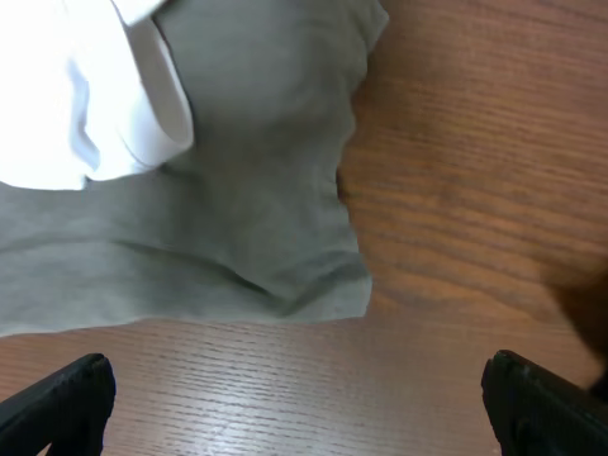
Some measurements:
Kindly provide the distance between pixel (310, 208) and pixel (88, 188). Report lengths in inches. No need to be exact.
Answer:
About 4 in.
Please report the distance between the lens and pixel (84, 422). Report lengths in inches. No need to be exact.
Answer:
About 3 in.
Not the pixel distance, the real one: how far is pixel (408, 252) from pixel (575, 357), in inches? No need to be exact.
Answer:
About 5 in.
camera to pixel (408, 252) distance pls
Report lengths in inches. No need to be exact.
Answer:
About 10 in.
